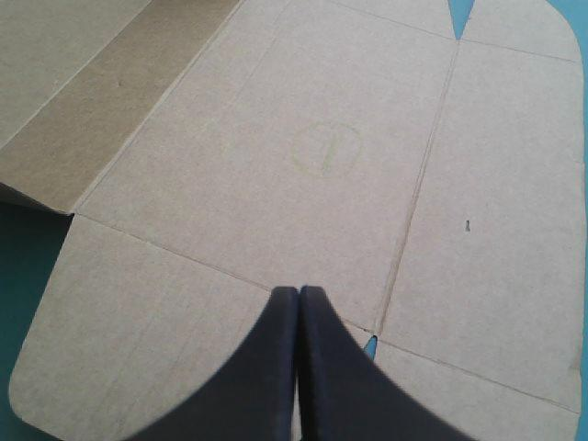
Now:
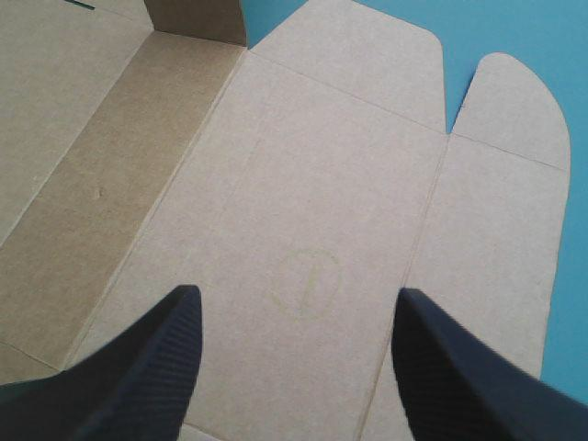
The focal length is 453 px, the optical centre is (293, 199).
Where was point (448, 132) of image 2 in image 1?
[458, 38]
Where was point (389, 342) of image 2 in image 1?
[417, 198]
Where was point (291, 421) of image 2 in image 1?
[318, 263]
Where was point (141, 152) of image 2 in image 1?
[159, 53]
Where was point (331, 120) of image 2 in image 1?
[344, 29]
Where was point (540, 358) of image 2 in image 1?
[582, 207]
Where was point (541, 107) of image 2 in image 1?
[545, 19]
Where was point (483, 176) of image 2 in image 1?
[498, 67]
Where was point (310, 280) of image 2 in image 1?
[331, 147]
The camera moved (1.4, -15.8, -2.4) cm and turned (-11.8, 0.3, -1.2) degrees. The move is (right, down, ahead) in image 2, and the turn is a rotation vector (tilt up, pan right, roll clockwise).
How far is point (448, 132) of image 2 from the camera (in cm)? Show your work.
In image 1: (458, 38)
Lens distortion: small
Corrected for the turn = (458, 38) rotated by (11.8, -0.3, 1.2) degrees = (477, -73)
Disparity in y = -73 - 132 = -205 px
Pixels from centre = -73 - 199 = -272 px
Depth = (focal length · move down - pixels from centre · move ahead) / disparity = (453 · (-15.8) - (-272) · (-2.4)) / (-205) = (-7157.4 - 652.8) / (-205) = -7810.2 / (-205) = 38.1 cm
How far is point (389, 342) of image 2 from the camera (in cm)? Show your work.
In image 1: (417, 198)
Lens distortion: small
Corrected for the turn = (417, 198) rotated by (11.8, -0.3, 1.2) degrees = (418, 106)
Disparity in y = 106 - 342 = -236 px
Pixels from centre = 106 - 199 = -93 px
Depth = (focal length · move down - pixels from centre · move ahead) / disparity = (453 · (-15.8) - (-93) · (-2.4)) / (-236) = (-7157.4 - 223.2) / (-236) = -7380.6 / (-236) = 31.3 cm
